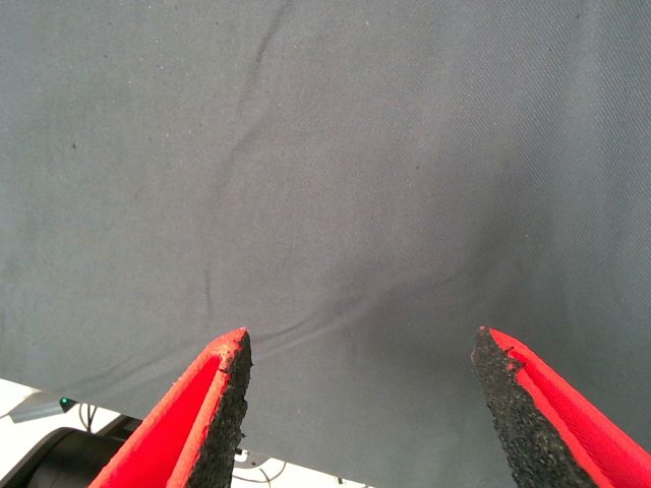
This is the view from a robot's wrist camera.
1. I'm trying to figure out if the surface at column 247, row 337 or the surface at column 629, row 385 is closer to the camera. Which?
The surface at column 247, row 337
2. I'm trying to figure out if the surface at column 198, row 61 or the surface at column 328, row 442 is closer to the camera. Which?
The surface at column 198, row 61
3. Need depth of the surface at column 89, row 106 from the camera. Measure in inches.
7.2 in
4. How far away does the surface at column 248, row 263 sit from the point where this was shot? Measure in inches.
7.7 in
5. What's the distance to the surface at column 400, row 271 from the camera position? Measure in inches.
7.4 in
